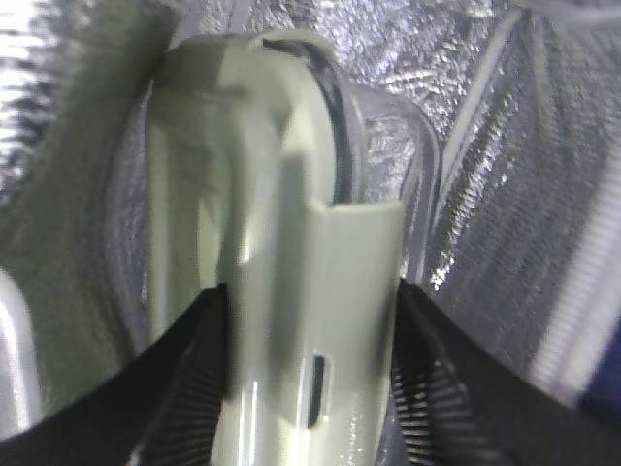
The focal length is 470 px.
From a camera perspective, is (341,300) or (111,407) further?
(341,300)

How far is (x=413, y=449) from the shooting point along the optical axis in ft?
0.323

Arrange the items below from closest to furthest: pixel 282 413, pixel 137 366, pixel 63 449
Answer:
pixel 63 449 < pixel 137 366 < pixel 282 413

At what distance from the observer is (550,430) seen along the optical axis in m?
0.063

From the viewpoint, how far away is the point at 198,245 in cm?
12.4

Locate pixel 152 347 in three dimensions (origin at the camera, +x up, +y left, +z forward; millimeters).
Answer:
(-24, 29, 88)

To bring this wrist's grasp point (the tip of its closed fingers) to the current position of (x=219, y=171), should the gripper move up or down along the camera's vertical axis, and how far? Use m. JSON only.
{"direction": "up", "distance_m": 0.035}

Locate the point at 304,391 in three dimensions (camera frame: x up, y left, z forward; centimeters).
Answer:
(-3.7, 0.2, 9.9)

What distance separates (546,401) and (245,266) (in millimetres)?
61

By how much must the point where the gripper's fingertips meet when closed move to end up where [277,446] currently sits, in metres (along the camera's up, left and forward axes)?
(-0.026, 0.007, -0.013)

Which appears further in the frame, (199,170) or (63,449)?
(199,170)

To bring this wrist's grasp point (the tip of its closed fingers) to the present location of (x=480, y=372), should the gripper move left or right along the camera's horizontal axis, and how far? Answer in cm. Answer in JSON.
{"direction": "right", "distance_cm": 2.9}

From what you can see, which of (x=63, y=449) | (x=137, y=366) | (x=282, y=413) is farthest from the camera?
(x=282, y=413)

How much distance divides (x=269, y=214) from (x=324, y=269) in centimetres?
1.7

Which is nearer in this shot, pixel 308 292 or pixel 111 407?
pixel 111 407

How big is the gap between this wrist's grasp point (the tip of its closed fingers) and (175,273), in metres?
0.044

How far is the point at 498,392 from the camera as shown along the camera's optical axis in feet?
0.240

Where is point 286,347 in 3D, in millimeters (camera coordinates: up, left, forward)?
(-28, 5, 100)

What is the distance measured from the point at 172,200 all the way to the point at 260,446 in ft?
0.220

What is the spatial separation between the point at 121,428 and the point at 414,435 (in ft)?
0.194

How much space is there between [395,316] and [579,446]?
0.052m

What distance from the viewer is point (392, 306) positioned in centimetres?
10.8

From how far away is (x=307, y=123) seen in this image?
89 mm

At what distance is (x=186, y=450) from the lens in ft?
0.262

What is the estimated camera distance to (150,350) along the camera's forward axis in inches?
3.40

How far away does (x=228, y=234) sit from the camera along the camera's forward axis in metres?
0.109
